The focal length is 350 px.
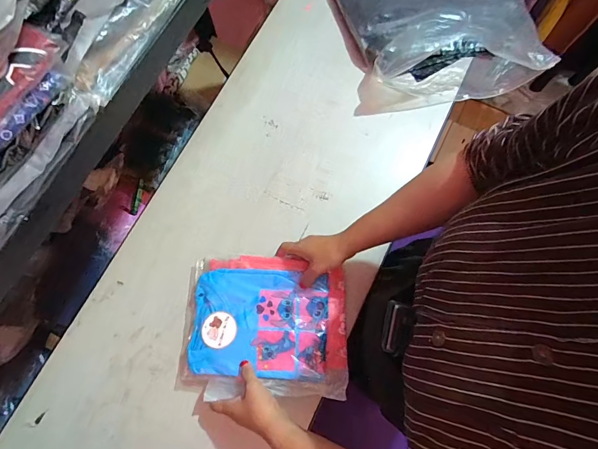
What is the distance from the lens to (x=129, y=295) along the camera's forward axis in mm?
638

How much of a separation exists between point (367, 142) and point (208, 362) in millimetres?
502

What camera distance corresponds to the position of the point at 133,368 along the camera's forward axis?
0.608m

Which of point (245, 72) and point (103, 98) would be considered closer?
point (103, 98)

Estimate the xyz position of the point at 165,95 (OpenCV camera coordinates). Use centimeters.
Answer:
(-44.1, -42.5, 116.1)

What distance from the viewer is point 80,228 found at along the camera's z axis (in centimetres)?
93.7

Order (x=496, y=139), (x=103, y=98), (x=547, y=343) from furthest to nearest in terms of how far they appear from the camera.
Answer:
(x=103, y=98), (x=496, y=139), (x=547, y=343)

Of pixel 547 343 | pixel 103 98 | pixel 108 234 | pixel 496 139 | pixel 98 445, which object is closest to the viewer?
pixel 547 343

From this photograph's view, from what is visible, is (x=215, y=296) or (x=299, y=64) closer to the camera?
(x=215, y=296)

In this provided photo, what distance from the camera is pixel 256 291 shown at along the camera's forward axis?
609 mm

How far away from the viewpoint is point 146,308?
0.636 m

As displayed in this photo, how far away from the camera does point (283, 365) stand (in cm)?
56.8

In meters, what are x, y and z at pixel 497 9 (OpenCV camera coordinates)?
(0.394, -0.427, 0.701)

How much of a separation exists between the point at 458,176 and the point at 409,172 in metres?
0.284

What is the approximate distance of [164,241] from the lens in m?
0.673

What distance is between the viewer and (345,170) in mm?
704

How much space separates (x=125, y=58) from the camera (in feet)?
1.703

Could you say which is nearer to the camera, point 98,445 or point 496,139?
point 496,139

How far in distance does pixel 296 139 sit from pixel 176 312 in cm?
40.6

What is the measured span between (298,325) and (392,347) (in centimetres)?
24.8

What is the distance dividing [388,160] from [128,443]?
0.678 metres

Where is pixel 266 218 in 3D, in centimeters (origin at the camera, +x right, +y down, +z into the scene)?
(-6.4, -1.2, 68.5)

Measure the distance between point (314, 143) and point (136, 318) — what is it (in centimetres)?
46.9
